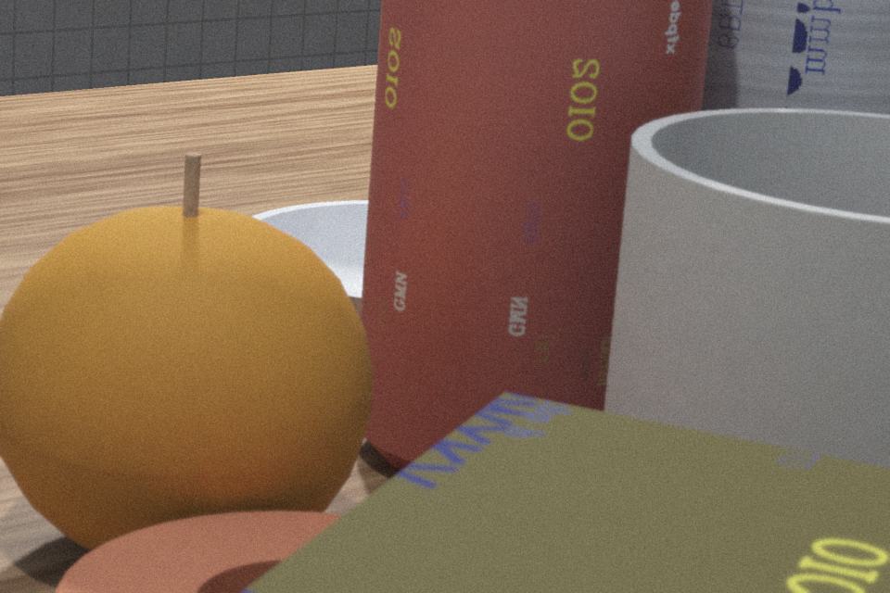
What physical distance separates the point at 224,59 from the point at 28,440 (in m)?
0.62

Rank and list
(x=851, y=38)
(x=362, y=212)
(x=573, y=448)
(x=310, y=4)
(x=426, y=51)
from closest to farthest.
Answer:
1. (x=573, y=448)
2. (x=426, y=51)
3. (x=851, y=38)
4. (x=362, y=212)
5. (x=310, y=4)

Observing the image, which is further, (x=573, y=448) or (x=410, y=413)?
(x=410, y=413)

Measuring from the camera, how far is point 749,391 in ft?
1.08

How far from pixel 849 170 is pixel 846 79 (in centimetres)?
4.6

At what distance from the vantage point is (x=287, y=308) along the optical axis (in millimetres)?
357

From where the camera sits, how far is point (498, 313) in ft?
1.33

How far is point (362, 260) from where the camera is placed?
0.55 m

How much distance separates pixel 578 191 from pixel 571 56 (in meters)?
0.02

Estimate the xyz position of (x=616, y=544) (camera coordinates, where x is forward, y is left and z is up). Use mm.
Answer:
(237, -18, -26)

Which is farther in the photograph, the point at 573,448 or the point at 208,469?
the point at 208,469

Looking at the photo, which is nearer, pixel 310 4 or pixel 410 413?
pixel 410 413

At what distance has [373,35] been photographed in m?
1.02

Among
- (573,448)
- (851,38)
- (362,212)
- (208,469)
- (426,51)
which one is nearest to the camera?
(573,448)

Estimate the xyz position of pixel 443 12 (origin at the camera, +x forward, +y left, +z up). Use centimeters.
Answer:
(39.6, 0.0, 4.9)

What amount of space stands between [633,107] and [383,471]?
8.5cm

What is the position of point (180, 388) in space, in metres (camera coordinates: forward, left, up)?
(0.347, 0.040, -0.014)

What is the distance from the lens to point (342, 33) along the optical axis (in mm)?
1010

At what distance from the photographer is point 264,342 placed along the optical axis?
13.87 inches

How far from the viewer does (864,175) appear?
393mm

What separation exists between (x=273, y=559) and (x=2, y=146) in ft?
1.16

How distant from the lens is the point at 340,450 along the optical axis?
0.36 metres
